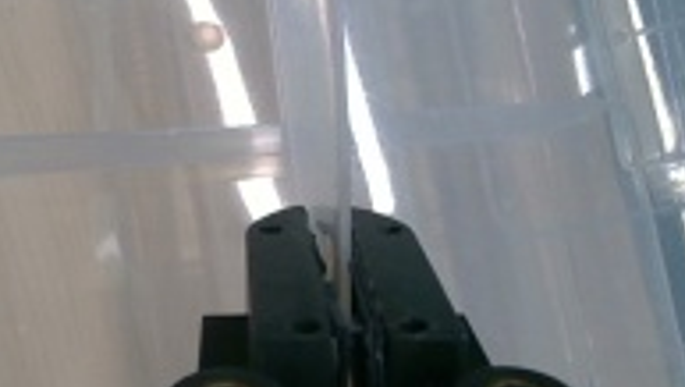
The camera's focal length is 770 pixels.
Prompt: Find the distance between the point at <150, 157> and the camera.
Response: That's 29.7 centimeters.

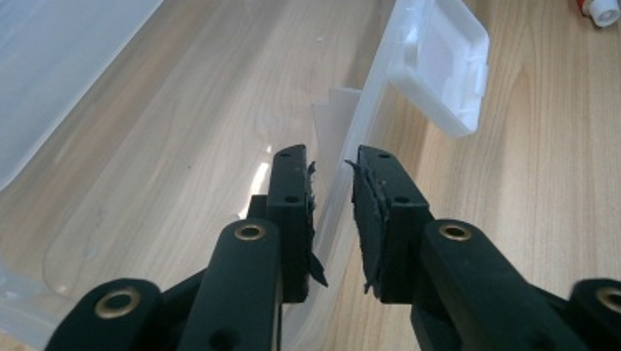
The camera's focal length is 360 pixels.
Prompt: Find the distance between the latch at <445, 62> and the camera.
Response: That's 16.2 centimeters.

